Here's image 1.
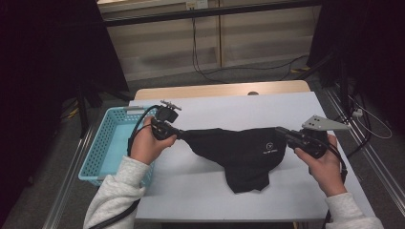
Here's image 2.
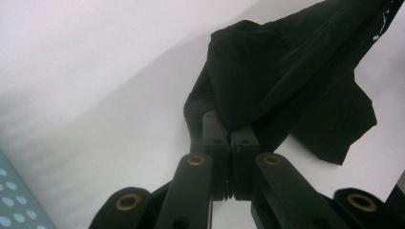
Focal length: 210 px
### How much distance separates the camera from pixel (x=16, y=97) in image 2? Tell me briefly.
8.4 inches.

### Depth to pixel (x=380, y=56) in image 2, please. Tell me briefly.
Estimated at 13.0 inches.

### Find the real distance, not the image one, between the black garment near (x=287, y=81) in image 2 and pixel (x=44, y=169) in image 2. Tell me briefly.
It comes to 9.0 inches.

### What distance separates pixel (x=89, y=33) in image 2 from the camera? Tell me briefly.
Around 9.7 inches.

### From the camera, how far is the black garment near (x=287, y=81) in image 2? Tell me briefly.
Maybe 5.3 inches.

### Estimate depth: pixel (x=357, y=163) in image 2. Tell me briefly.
Estimated at 10.5 inches.

